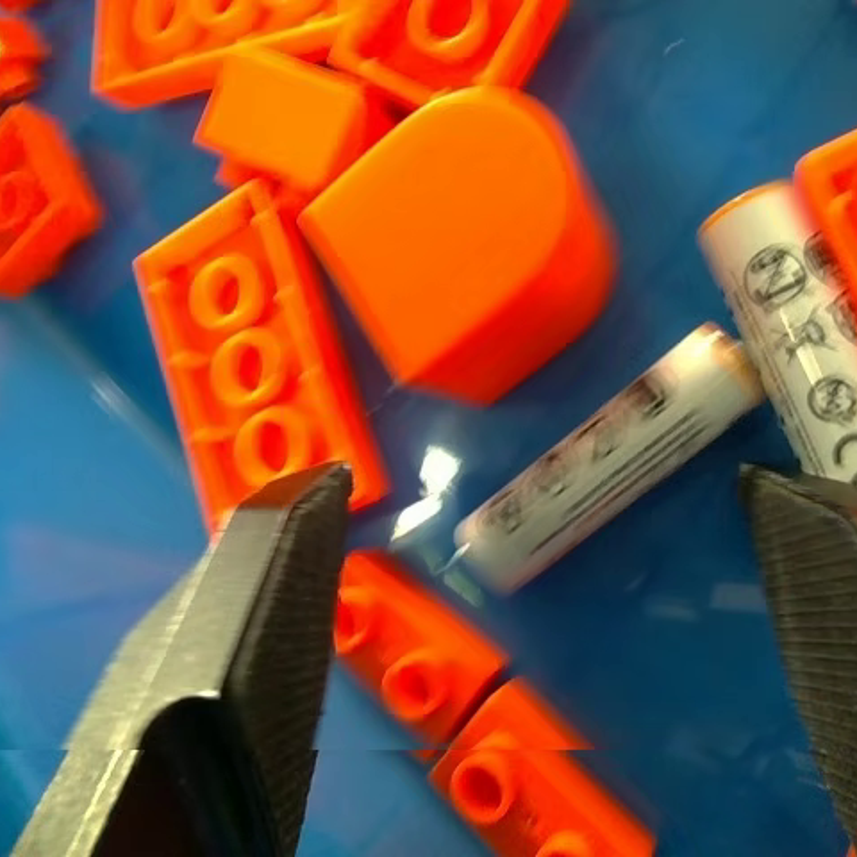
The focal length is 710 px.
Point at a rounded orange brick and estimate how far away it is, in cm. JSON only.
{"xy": [463, 243], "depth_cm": 9.3}
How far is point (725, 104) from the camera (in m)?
0.106
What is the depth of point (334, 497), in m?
0.093
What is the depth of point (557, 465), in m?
0.104
